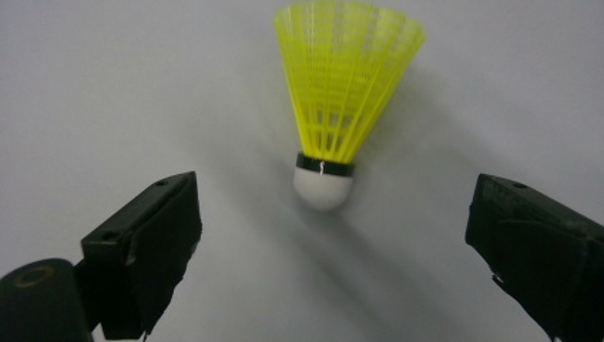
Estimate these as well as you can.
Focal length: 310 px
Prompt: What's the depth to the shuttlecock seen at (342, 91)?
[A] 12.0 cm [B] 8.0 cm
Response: [A] 12.0 cm

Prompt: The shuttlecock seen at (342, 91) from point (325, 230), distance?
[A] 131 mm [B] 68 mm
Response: [B] 68 mm

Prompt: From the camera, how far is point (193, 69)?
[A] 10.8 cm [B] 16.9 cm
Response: [B] 16.9 cm

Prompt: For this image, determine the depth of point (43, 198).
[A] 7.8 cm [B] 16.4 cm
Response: [B] 16.4 cm

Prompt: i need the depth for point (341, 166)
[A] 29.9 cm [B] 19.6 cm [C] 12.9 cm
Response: [C] 12.9 cm

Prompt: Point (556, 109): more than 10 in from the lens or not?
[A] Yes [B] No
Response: [B] No

